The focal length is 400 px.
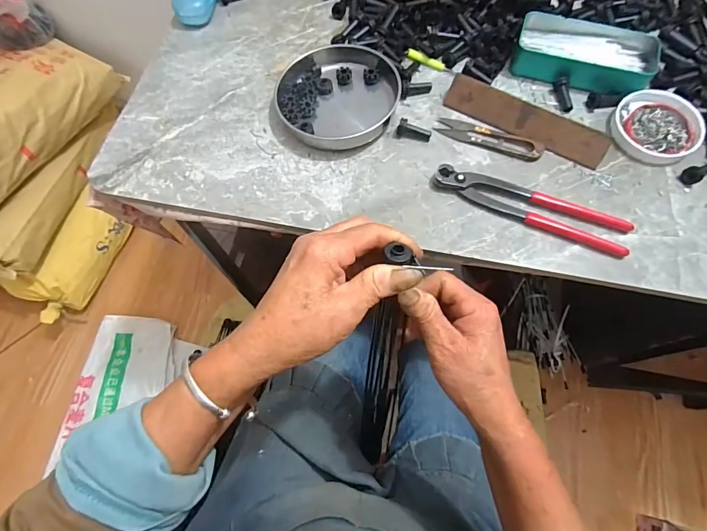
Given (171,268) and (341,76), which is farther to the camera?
(171,268)

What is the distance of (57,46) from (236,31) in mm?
834

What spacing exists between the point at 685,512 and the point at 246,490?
1.172 metres

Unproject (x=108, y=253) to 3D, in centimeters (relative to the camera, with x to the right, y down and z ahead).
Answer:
(-75.3, -3.6, 123.0)

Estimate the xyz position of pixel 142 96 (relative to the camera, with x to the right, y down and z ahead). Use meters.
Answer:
(-0.261, -0.208, 0.494)

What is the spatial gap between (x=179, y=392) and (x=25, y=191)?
105.8 cm

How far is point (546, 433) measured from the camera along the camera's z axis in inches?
42.00

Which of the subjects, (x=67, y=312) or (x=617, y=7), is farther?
(x=67, y=312)

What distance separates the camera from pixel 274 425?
0.478 metres

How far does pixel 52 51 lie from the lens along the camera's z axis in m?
1.026

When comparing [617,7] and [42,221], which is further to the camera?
[42,221]

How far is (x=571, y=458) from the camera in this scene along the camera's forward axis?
1.056 meters

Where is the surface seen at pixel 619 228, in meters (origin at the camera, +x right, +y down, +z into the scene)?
(0.272, -0.038, 0.409)

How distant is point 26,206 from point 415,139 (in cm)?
103.7

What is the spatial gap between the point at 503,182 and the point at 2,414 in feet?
4.800

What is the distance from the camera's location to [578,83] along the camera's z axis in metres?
0.483

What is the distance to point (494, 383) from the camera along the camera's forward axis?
282 mm

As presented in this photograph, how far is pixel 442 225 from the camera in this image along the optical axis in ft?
1.362

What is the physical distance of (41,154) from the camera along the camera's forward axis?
100.4 centimetres

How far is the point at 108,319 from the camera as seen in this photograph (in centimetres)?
118.4

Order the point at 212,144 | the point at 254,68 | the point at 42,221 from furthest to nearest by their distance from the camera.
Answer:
the point at 42,221 > the point at 254,68 > the point at 212,144

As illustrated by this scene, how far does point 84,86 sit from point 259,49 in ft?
2.652

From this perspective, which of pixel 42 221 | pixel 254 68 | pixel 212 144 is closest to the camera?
pixel 212 144
